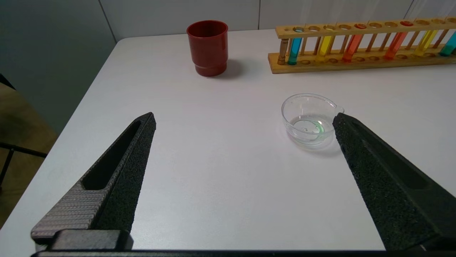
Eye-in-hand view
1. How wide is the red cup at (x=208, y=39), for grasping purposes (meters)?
0.073
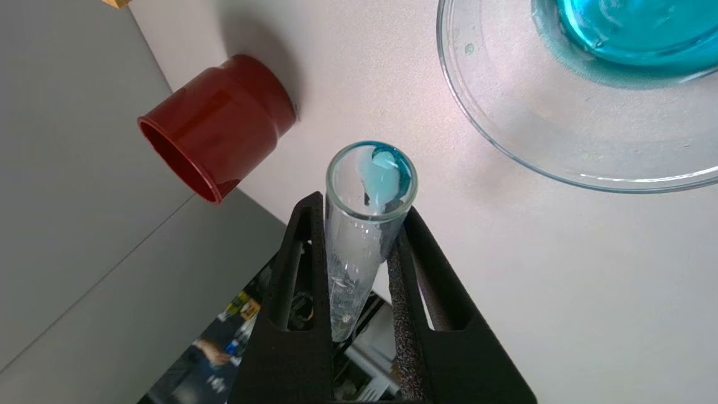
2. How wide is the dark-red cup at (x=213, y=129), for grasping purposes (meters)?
0.075
